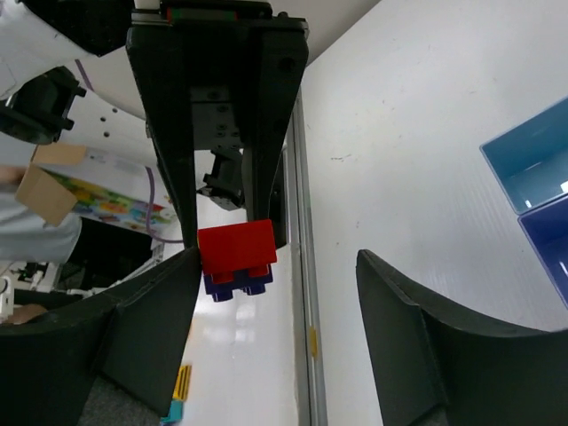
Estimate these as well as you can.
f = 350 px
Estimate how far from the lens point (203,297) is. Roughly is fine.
About 72 centimeters from the camera.

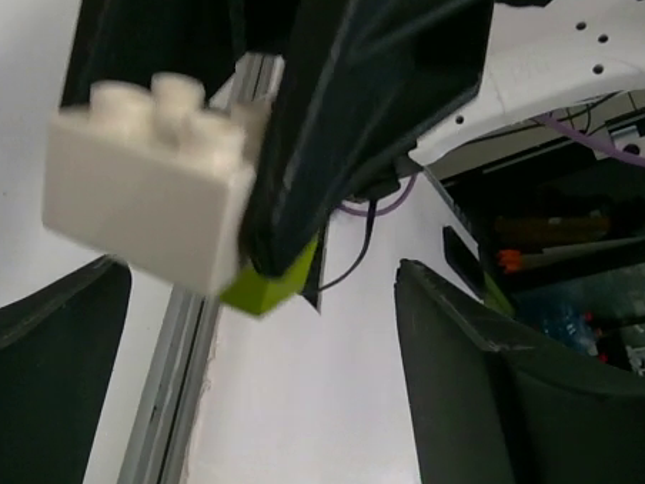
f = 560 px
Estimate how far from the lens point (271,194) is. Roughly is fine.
About 8 centimeters from the camera.

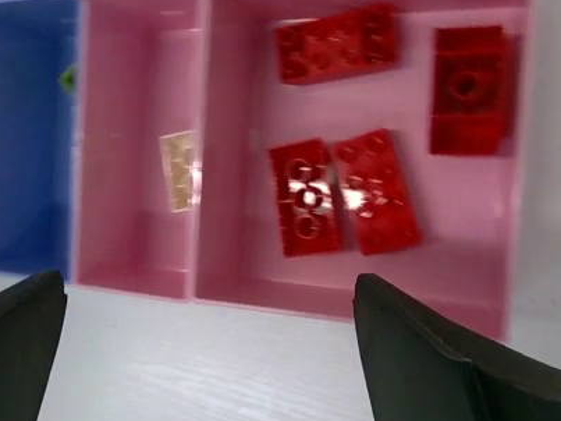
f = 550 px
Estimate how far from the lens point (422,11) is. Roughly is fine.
About 30 centimeters from the camera.

